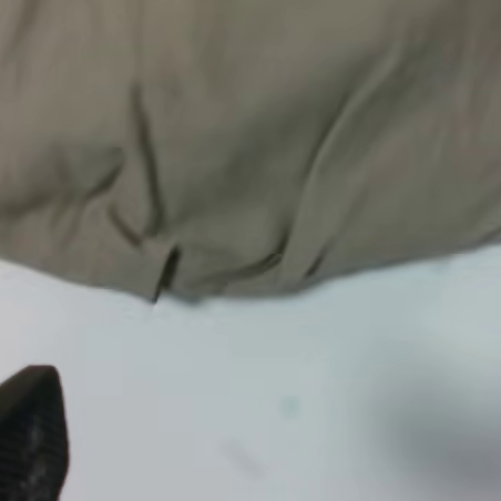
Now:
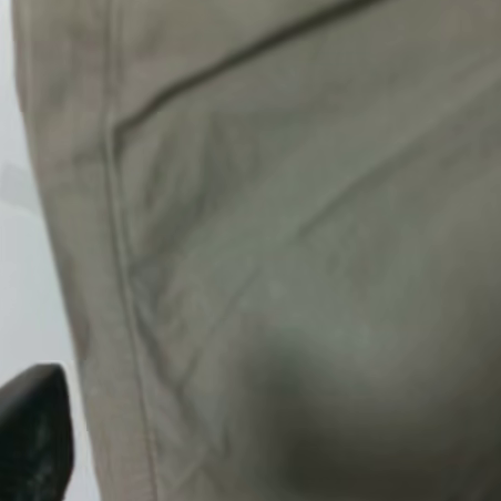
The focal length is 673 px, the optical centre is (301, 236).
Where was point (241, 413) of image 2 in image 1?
[97, 195]
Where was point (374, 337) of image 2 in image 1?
[224, 137]
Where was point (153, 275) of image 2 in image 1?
[14, 50]
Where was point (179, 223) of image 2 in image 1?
[38, 2]
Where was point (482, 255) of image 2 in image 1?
[331, 65]
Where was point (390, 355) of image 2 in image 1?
[240, 157]
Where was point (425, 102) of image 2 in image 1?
out of view
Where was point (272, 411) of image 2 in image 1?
[126, 197]
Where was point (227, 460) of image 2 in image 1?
[84, 238]
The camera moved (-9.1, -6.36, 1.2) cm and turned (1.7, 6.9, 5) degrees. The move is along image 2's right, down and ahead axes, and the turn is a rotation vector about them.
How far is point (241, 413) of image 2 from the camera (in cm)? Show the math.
In image 1: (97, 195)
Lens distortion: small
Corrected for the turn = (97, 195) rotated by (-1.7, -6.9, -5) degrees = (3, 236)
Disparity in x = 3 - 241 = -238 px
Pixels from centre = 3 - 301 = -298 px
Depth = (focal length · move right - pixels from centre · move ahead) / disparity = (673 · (-9.1) - (-298) · 1.2) / (-238) = (-6124.3 - (-357.6)) / (-238) = -5766.7 / (-238) = 24.2 cm
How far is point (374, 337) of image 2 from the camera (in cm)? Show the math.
In image 1: (224, 137)
Lens distortion: small
Corrected for the turn = (224, 137) rotated by (-1.7, -6.9, -5) degrees = (133, 166)
Disparity in x = 133 - 374 = -241 px
Pixels from centre = 133 - 301 = -168 px
Depth = (focal length · move right - pixels from centre · move ahead) / disparity = (673 · (-9.1) - (-168) · 1.2) / (-241) = (-6124.3 - (-201.6)) / (-241) = -5922.7 / (-241) = 24.6 cm
